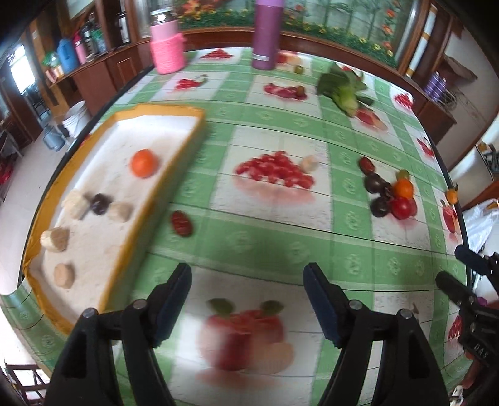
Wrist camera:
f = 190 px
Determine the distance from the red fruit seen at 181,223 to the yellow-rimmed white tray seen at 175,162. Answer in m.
They're about 0.060 m apart.
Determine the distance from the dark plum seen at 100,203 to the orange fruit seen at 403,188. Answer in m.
They're about 0.389 m apart.
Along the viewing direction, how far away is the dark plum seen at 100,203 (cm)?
About 17.7 cm from the camera.
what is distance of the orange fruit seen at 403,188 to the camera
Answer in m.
0.197 m or so.
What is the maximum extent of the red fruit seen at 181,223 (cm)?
Around 3.0 cm, longest side.
